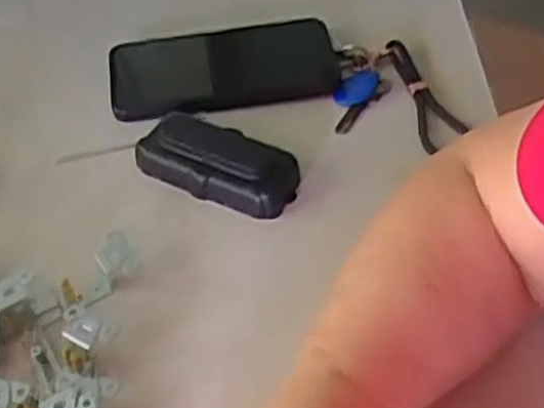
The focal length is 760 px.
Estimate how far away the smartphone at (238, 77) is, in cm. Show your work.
Edge pixels: (110, 85), (337, 56)
Physical size parallel to the image plane ≈ 16.8 cm
Size in the image = √((337 − 110)² + (85 − 56)²) = 229 px
Distance = focal length × physical size / size in the image = 760 × 16.8 / 229 = 55.8 cm
